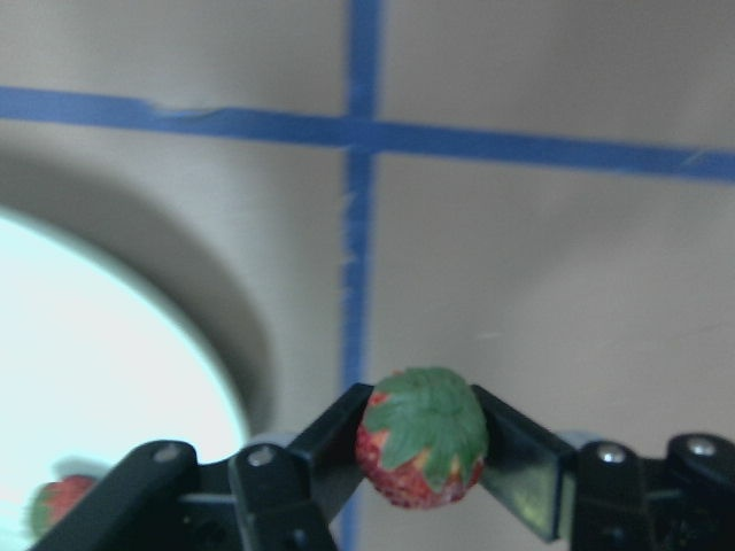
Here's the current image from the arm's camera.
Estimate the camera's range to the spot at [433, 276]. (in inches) That's 7.2 in.
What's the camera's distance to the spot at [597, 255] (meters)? Looks like 0.177 m.
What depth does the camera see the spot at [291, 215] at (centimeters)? I'd estimate 17.2 cm.
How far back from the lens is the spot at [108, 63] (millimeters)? The spot at [108, 63] sits about 149 mm away.
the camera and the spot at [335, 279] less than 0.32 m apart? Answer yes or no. Yes.
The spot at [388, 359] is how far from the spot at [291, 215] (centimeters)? roughly 6.7 cm
